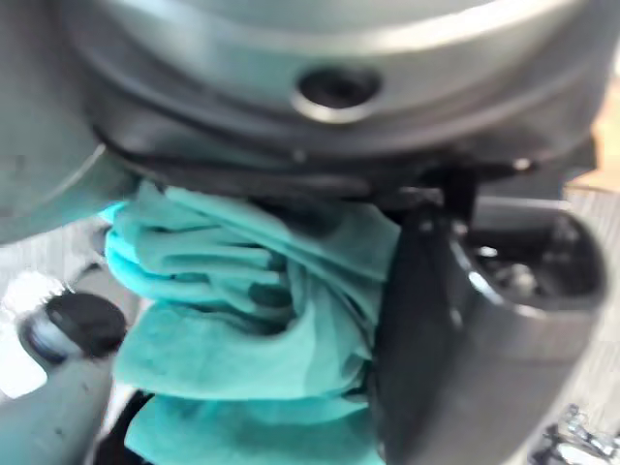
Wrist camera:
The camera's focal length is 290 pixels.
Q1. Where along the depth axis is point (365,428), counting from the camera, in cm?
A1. 8.3 cm

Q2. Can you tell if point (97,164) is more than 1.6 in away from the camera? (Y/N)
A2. Y

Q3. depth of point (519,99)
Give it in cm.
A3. 4.5 cm

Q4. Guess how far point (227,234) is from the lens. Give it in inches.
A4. 3.0 in

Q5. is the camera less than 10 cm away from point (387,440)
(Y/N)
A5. Y

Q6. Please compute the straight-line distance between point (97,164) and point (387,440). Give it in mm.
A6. 93 mm

